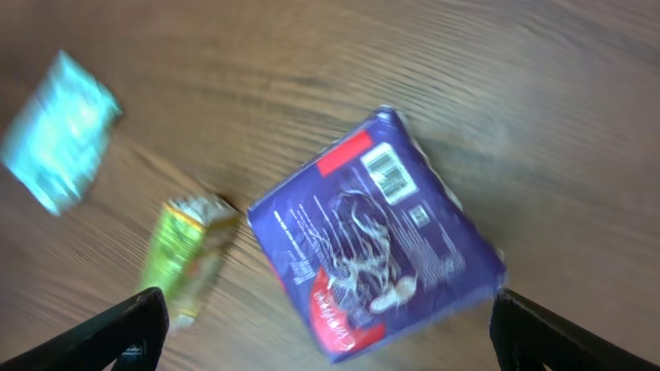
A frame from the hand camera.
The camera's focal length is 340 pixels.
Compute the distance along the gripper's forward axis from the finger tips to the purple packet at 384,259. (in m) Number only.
0.086
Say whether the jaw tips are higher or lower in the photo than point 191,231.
Lower
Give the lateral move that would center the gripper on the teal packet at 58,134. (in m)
0.262 left
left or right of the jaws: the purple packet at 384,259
right
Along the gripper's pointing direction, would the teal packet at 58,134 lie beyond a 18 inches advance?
No
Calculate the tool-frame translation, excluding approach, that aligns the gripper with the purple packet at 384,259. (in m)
0.033 right and 0.049 down
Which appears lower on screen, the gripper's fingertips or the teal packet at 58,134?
The gripper's fingertips
